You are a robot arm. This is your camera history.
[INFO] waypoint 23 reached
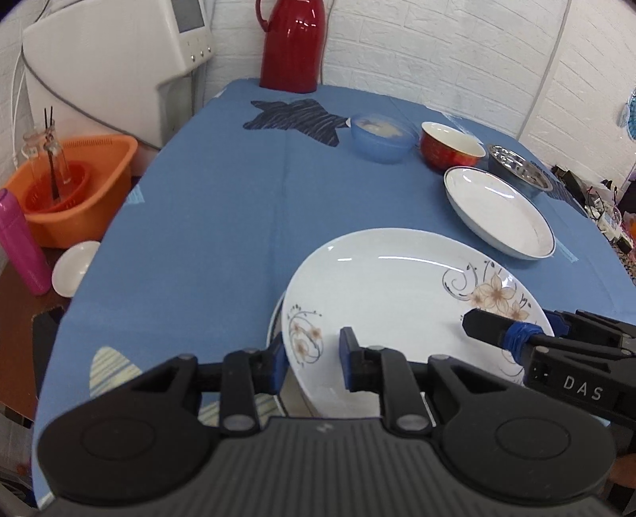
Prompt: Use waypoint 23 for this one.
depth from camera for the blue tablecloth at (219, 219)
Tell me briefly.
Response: Depth: 0.267 metres.

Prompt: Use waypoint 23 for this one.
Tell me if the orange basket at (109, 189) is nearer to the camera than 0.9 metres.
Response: Yes.

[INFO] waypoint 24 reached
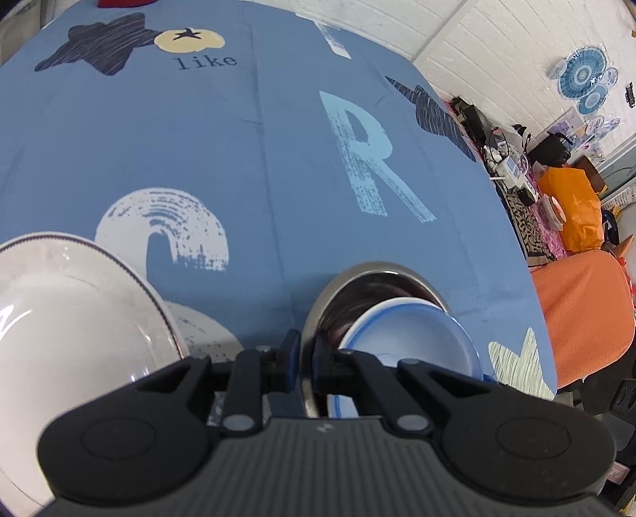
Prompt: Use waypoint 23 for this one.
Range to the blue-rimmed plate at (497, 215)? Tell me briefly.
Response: 0.364 metres, roughly.

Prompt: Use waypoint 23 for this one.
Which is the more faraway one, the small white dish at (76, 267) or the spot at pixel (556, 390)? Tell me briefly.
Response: Probably the small white dish at (76, 267).

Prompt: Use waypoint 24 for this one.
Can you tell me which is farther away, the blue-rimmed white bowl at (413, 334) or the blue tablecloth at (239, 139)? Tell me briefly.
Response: Probably the blue tablecloth.

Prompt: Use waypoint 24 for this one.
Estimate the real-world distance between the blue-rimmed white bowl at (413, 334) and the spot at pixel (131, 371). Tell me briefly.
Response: Looks like 0.171 metres.

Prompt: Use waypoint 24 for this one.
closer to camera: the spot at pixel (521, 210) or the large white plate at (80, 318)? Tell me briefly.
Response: Pretty sure it's the large white plate at (80, 318).

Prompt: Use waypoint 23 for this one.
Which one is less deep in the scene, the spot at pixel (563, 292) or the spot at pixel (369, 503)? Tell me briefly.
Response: The spot at pixel (369, 503) is in front.

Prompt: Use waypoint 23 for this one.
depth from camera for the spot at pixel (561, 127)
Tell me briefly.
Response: Approximately 0.733 metres.

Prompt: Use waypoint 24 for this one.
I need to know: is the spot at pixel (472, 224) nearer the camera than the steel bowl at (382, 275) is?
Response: No.

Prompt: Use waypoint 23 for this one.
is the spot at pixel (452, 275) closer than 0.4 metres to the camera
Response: Yes.

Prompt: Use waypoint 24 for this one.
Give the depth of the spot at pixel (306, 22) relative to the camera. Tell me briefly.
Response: 0.490 metres or so.

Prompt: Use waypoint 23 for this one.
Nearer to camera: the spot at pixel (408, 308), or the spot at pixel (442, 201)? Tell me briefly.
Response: The closer one is the spot at pixel (408, 308).

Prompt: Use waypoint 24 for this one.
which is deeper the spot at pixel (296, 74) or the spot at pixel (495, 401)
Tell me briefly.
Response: The more distant is the spot at pixel (296, 74).

